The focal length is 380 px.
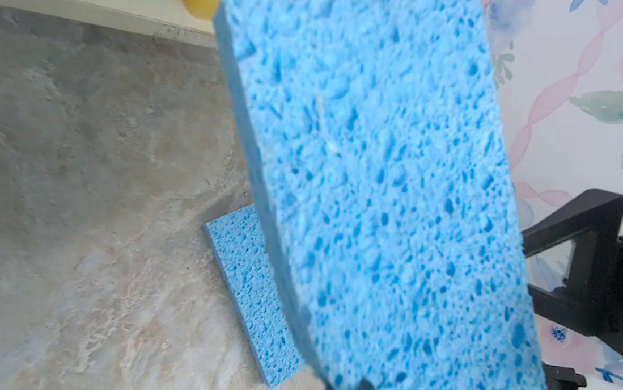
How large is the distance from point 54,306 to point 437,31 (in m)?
0.228

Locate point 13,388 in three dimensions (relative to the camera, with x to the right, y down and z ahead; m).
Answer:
(-0.141, 0.086, 0.199)

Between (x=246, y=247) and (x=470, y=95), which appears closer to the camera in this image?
(x=470, y=95)

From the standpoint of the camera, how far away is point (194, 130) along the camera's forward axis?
30.8 cm

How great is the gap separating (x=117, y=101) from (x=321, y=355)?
24.5 cm

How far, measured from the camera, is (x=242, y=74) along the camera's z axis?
80 millimetres

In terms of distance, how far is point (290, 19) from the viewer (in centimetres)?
8.3

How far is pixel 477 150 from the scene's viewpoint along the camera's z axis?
0.100m

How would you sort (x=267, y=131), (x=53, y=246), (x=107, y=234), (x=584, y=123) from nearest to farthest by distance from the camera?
1. (x=267, y=131)
2. (x=53, y=246)
3. (x=107, y=234)
4. (x=584, y=123)

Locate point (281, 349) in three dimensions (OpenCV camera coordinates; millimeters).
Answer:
(-21, 106, 287)

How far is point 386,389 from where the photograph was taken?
91 mm

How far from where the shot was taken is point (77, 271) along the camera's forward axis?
22.9 centimetres

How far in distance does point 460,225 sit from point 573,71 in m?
0.625

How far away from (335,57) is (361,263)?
4.5 centimetres

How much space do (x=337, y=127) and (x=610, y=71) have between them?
0.648m

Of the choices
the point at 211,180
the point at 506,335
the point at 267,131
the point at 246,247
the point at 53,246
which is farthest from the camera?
the point at 211,180

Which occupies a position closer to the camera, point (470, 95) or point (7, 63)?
point (470, 95)

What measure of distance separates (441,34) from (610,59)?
0.617 m

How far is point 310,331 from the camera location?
0.278 ft

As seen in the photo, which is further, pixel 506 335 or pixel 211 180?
pixel 211 180

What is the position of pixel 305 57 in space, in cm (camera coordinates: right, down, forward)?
(-0.1, -2.9, 8.4)

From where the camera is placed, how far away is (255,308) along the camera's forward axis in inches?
11.18

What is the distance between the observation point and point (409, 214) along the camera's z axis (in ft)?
0.305
